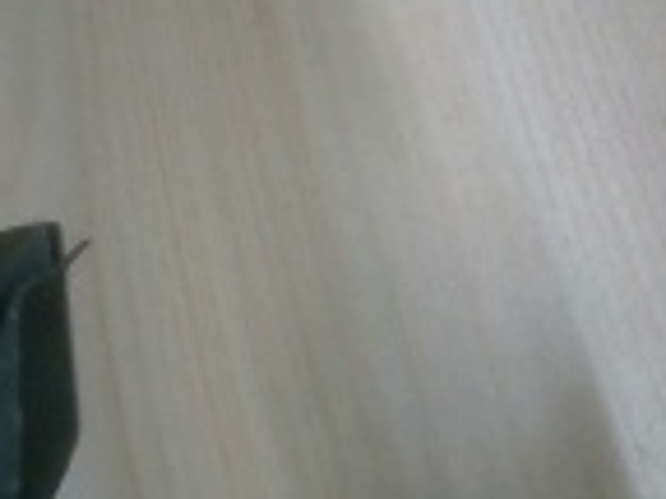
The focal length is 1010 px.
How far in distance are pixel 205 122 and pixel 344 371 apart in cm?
4.4

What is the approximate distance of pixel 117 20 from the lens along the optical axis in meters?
0.161

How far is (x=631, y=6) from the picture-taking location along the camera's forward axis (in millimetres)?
162

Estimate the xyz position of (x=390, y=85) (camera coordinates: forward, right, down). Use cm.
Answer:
(15.8, 0.9, -2.6)

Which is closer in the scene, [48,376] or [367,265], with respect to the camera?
[48,376]

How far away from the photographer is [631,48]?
16.0cm

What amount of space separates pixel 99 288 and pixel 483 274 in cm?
5.7

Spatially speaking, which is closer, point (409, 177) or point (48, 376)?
point (48, 376)

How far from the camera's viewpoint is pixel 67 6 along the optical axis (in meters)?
0.162

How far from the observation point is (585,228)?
0.500 feet

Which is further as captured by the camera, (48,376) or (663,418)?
(663,418)

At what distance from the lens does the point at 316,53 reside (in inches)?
6.29

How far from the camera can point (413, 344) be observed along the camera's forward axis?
0.148m

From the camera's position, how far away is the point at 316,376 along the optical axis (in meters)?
0.147

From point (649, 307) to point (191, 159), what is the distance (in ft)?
0.239

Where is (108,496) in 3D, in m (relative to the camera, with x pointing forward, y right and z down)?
(0.143, -0.031, 0.035)

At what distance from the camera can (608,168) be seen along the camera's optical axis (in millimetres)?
155

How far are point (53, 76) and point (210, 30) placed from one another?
0.026 metres

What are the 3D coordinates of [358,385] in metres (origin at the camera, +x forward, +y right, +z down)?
(0.147, 0.004, 0.020)

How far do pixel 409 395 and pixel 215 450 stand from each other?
2.9 centimetres
